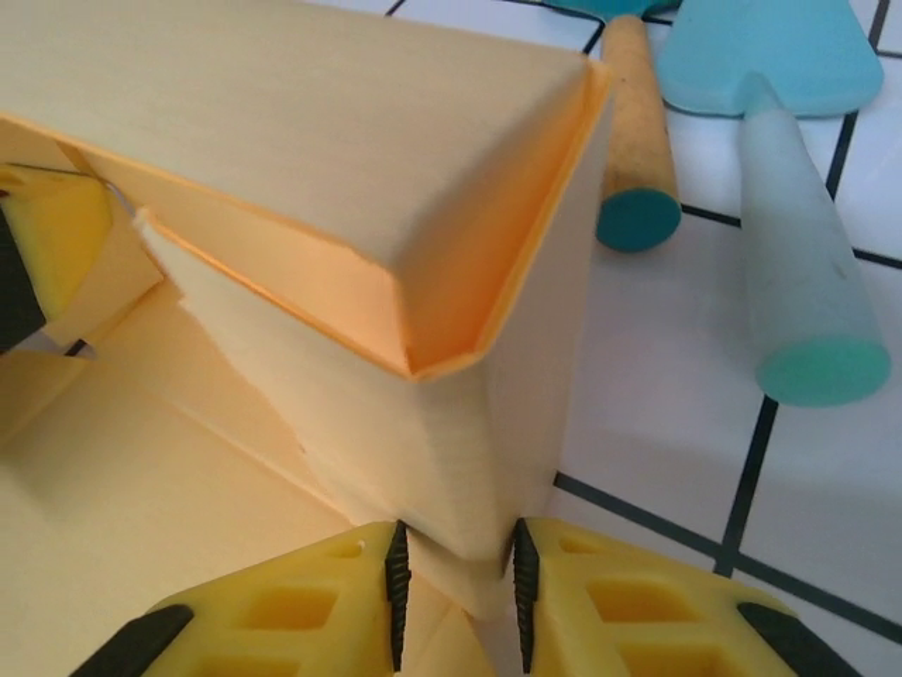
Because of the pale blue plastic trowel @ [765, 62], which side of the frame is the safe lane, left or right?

left

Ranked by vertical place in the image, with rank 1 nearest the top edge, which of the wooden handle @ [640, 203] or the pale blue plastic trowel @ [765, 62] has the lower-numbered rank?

the pale blue plastic trowel

